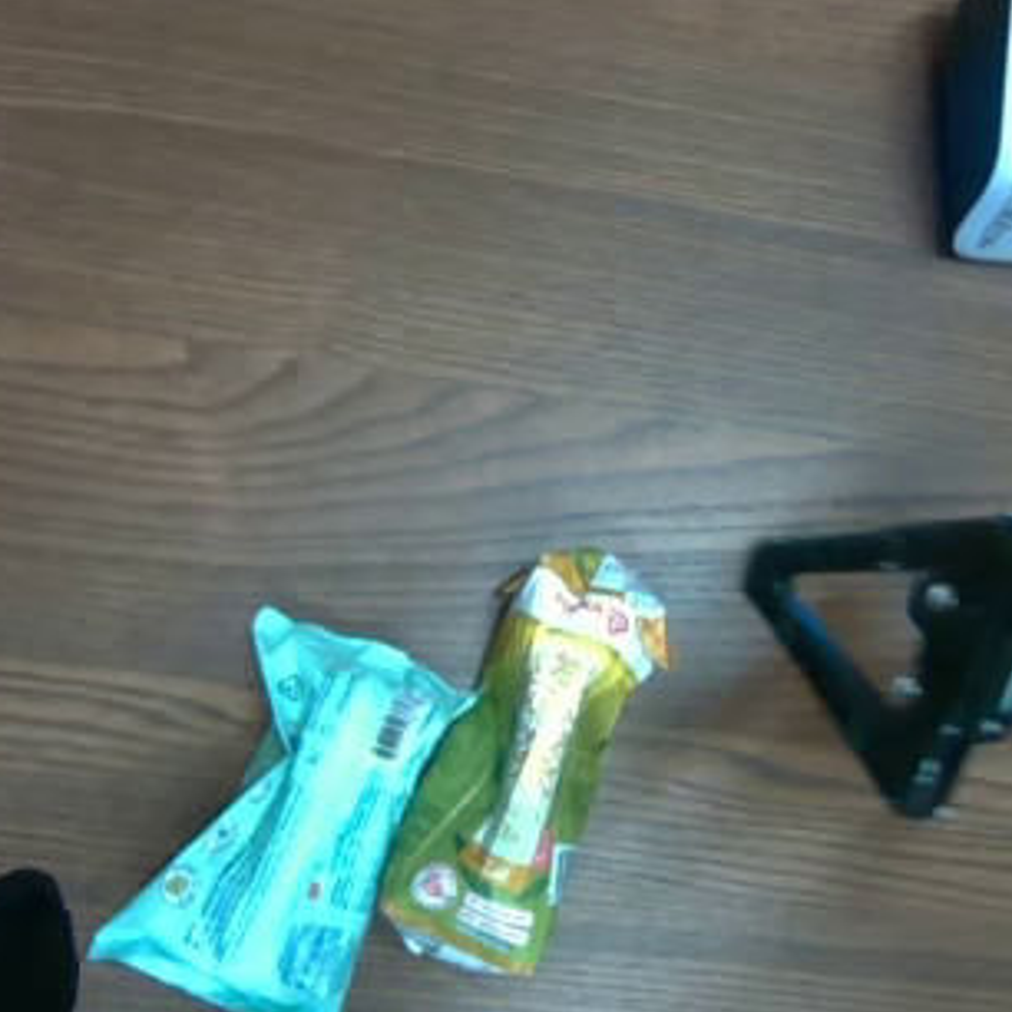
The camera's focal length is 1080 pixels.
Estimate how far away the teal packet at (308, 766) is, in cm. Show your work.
True span: about 12.2 cm
Edges: (210, 1000), (361, 640)
Apparent span = sqrt((361 - 210)^2 + (1000 - 640)^2) = 390 px
Distance = focal length * true span / apparent span = 1080 * 12.2 / 390 = 33.8 cm
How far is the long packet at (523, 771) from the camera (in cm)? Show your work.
True span: about 14.5 cm
Edges: (443, 956), (617, 559)
Apparent span = sqrt((617 - 443)^2 + (956 - 559)^2) = 433 px
Distance = focal length * true span / apparent span = 1080 * 14.5 / 433 = 36.2 cm
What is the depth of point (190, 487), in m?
0.389
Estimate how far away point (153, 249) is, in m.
0.403
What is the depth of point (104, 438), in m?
0.387
